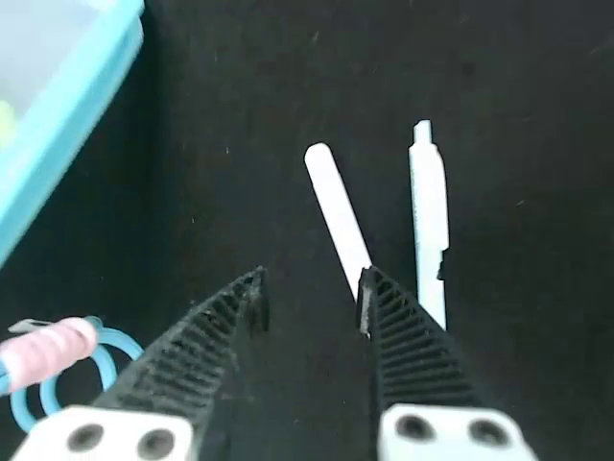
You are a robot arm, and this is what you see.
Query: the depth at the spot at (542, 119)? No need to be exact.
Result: 21 centimetres
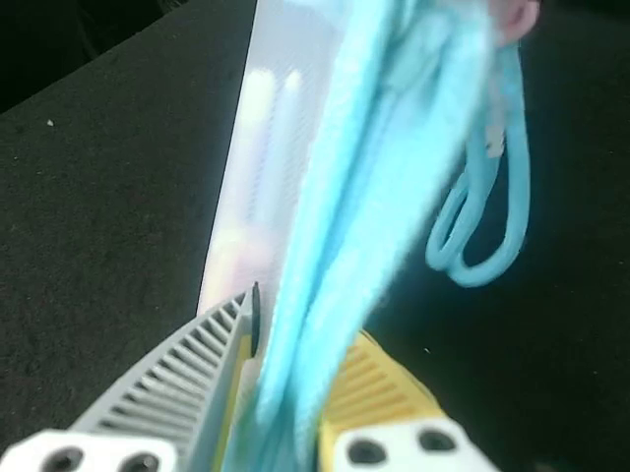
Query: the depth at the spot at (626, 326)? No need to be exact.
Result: 21 centimetres
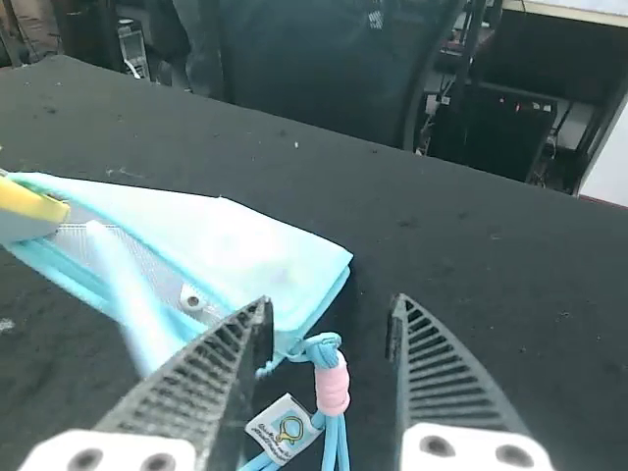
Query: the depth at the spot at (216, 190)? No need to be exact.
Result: 40 centimetres
